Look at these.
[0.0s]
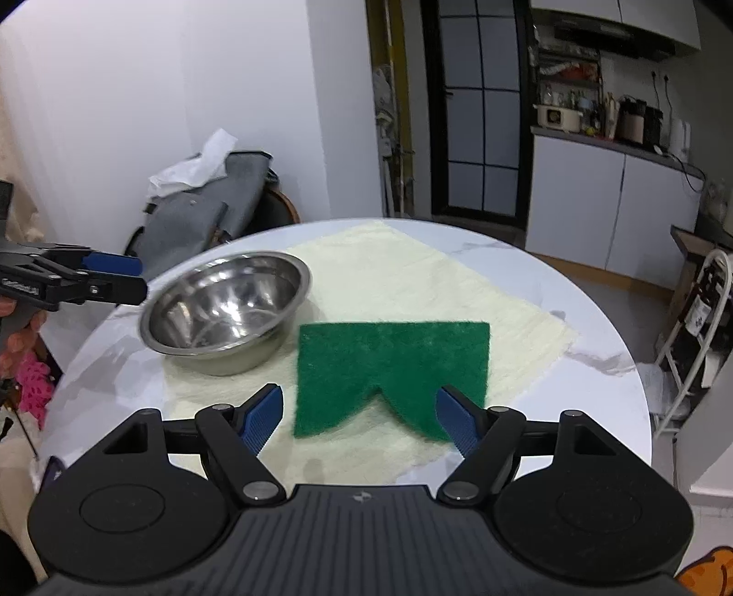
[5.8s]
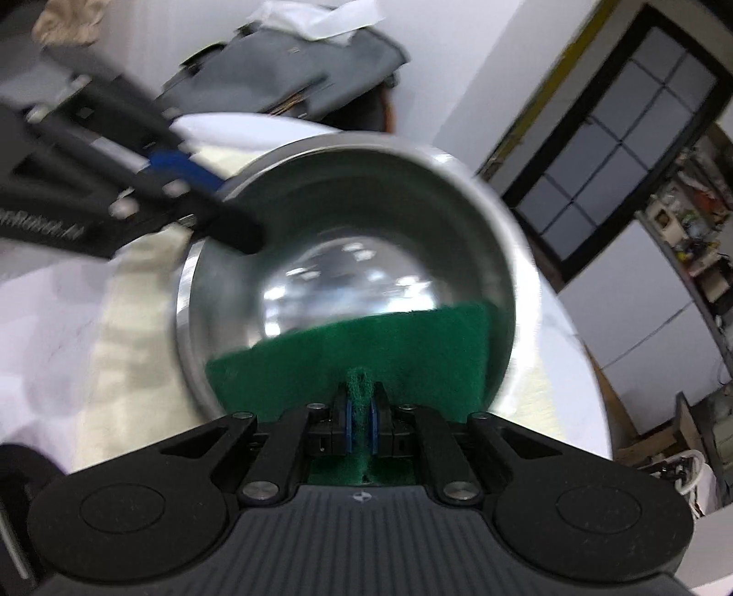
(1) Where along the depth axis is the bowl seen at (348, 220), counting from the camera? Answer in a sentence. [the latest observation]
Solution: The camera sees the bowl seen at (348, 220) at a depth of 15.6 cm.
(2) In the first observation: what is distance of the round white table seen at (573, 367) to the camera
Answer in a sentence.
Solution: The round white table seen at (573, 367) has a depth from the camera of 23.5 cm.
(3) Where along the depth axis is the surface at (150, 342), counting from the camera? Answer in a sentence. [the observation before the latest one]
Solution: The surface at (150, 342) lies at roughly 21.8 cm from the camera.
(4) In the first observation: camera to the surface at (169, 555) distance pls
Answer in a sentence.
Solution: Measured from the camera, the surface at (169, 555) is 3.4 cm away.
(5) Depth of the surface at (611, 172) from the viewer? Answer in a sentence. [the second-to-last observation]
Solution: From the look of it, the surface at (611, 172) is 123.8 cm from the camera.
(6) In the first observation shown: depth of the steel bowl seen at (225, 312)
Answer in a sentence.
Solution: The distance from the camera to the steel bowl seen at (225, 312) is 30.7 cm.
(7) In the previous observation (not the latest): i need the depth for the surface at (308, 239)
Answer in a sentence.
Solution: The range from the camera to the surface at (308, 239) is 47.5 cm.
